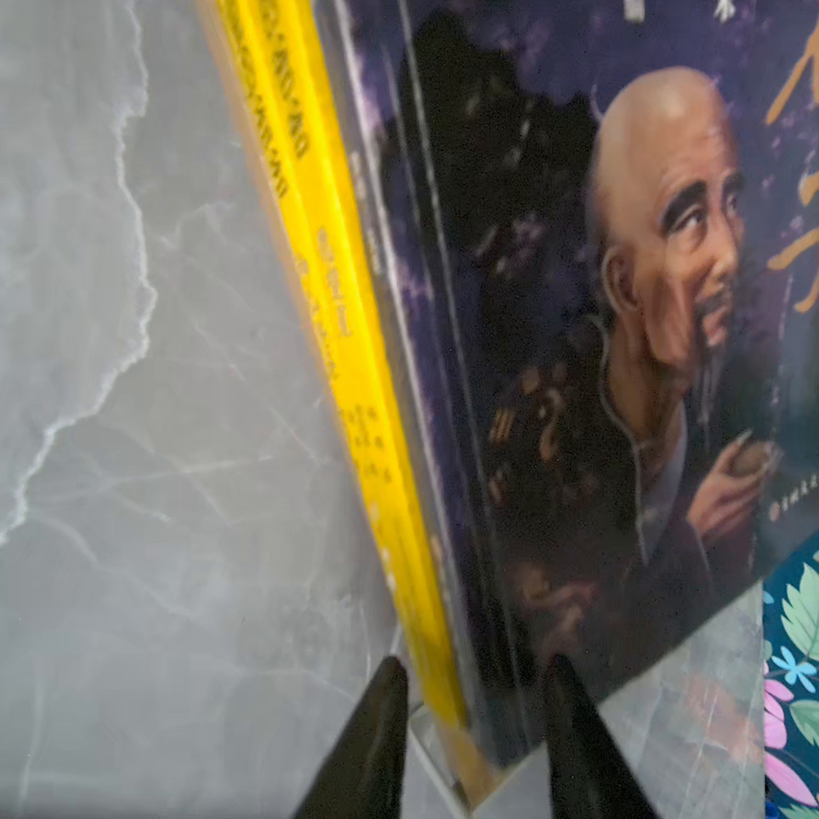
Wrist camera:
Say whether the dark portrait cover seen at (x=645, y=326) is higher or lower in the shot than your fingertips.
The dark portrait cover seen at (x=645, y=326) is higher in the shot.

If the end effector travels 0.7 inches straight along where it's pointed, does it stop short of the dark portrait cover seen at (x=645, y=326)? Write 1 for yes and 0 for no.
1

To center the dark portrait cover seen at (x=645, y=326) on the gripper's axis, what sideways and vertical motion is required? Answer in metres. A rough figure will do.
It's 0.04 metres to the right and 0.06 metres up.

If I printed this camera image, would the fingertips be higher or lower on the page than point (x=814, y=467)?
The fingertips are lower in the camera image.

